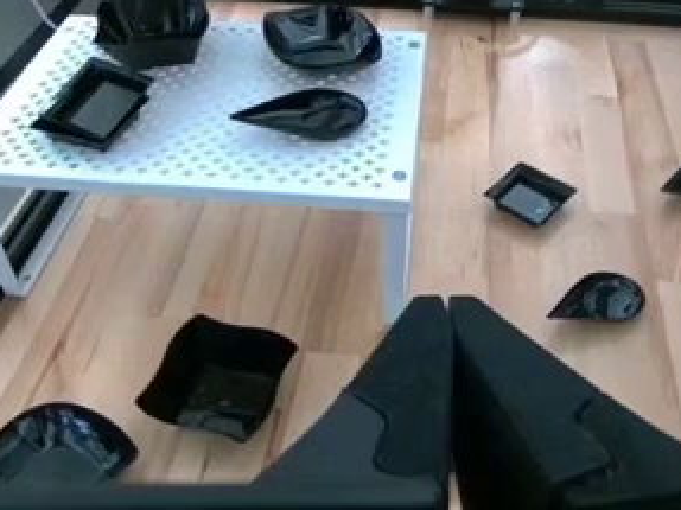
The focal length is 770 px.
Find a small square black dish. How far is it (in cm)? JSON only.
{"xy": [209, 394], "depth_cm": 52.3}
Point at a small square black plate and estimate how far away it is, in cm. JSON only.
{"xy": [98, 103], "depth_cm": 54.4}
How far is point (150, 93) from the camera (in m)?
0.579
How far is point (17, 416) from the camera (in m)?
0.500
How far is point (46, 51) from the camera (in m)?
0.616
